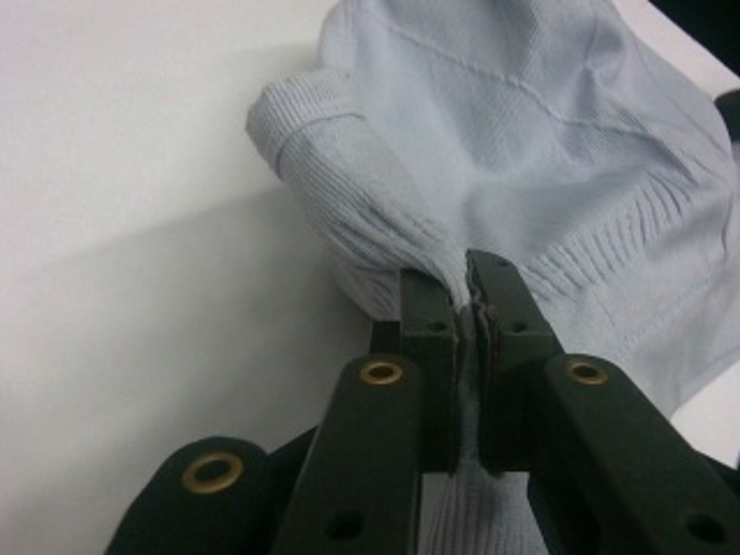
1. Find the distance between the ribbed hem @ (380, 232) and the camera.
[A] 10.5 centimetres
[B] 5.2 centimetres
A
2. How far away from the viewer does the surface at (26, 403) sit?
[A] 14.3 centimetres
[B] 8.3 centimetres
A
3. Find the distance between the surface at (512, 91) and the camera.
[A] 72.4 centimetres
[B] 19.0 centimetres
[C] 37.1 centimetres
B
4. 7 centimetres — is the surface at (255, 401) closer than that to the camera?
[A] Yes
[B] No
B
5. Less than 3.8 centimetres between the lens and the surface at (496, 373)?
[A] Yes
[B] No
B
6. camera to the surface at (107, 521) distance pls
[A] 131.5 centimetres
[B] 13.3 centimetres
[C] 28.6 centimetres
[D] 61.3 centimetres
B
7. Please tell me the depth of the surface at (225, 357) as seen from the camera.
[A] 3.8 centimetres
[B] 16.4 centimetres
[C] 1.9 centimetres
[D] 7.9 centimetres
B
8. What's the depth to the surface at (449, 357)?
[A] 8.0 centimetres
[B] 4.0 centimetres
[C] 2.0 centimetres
A
